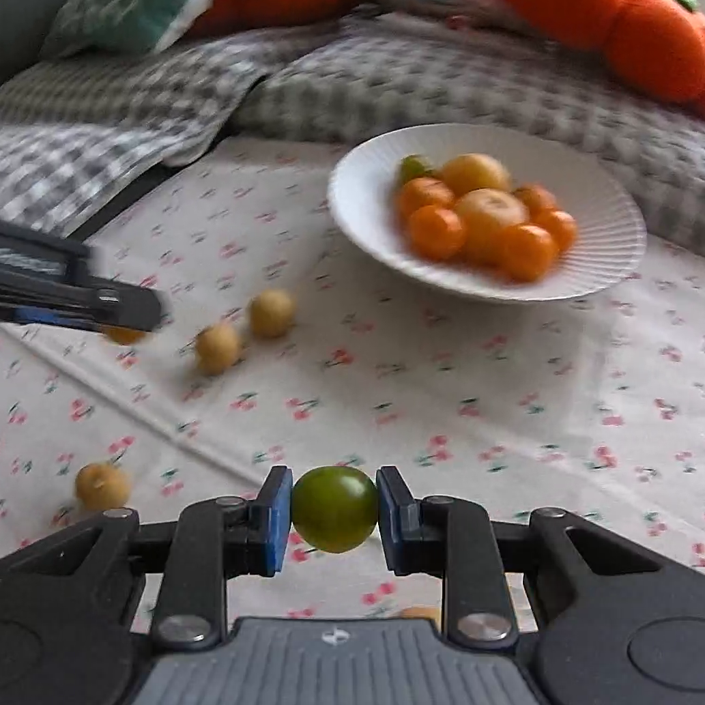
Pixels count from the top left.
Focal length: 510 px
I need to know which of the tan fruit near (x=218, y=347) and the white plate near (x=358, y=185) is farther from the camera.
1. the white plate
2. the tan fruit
1
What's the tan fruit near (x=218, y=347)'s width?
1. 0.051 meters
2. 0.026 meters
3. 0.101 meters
2
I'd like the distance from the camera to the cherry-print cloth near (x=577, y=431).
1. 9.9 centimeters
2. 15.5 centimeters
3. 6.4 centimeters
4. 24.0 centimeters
4
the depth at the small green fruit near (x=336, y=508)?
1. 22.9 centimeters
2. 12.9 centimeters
2
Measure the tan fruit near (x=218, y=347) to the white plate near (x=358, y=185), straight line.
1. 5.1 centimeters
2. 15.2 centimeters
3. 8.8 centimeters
2
